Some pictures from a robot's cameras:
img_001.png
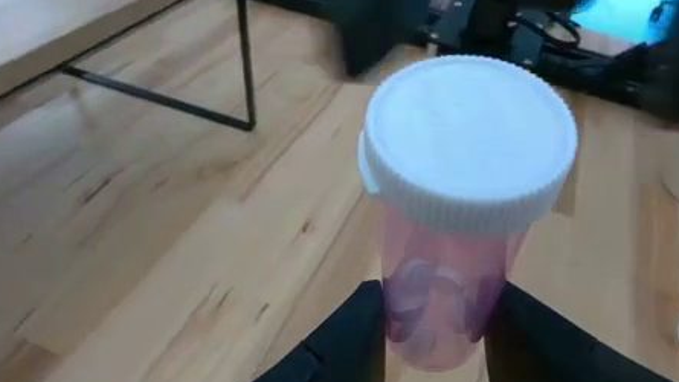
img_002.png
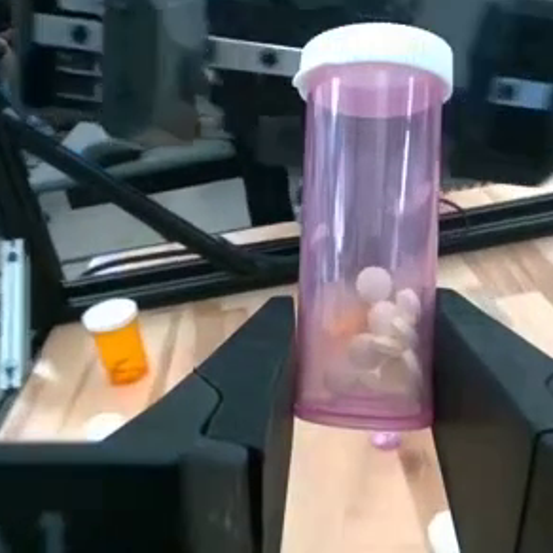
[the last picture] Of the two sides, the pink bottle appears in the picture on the right.
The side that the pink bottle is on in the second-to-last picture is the right.
